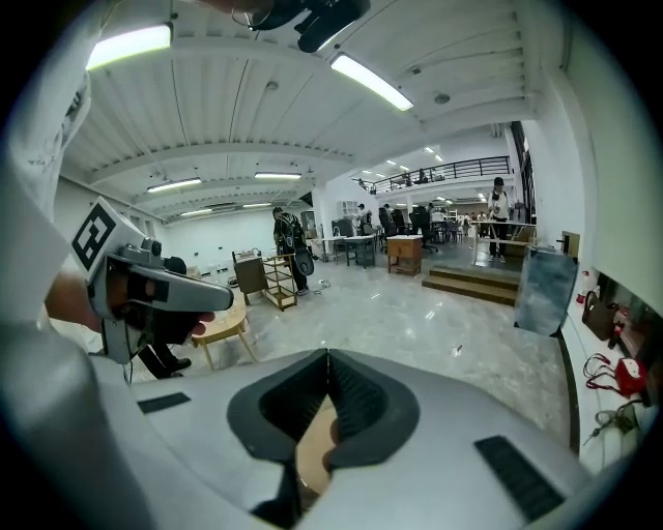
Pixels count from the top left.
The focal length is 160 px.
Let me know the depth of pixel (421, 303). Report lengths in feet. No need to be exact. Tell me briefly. About 6ft.
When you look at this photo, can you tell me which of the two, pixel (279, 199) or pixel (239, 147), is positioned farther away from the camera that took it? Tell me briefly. Pixel (279, 199) is further away.
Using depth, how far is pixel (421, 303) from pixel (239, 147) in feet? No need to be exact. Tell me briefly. Close to 12ft.
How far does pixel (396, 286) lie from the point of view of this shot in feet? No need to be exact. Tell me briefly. Somewhere near 8ft.
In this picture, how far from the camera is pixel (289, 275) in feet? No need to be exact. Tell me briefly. 7ft, roughly.
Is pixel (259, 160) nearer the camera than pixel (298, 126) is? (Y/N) N
